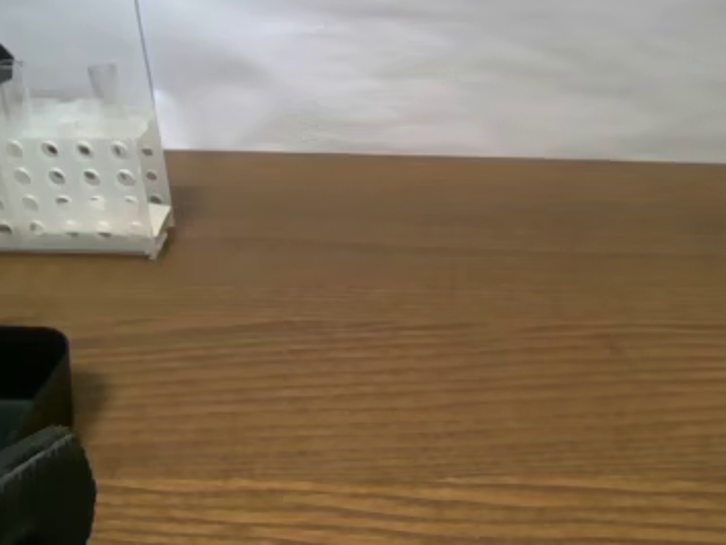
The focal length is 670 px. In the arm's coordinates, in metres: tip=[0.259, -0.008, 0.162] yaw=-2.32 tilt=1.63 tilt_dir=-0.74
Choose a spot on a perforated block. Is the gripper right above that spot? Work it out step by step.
Perforated block: at (17, 188)
Spot straight below the gripper: below the picture
Offset right in the picture ≈ -0.281 m
Offset up in the picture ≈ 0.315 m
Picture right, in the arm's axes = (cos(yaw), sin(yaw)) = (cos(-2.32), sin(-2.32)) = (-0.681, -0.732)
Picture up, in the arm's axes = (-sin(yaw), cos(yaw)) = (0.732, -0.681)
Move = offset right × picture right + offset up × picture up = -0.281 × (-0.681, -0.732) + 0.315 × (0.732, -0.681) = (0.422, -0.009) m
Goal = tip + move = (0.259, -0.008) + (0.422, -0.009) = (0.681, -0.017) m
Length of the move = √(0.422² + (-0.009)²) = 0.422 m
Lined up (within 0.02 m)? 0.422 ≥ 0.02, so no
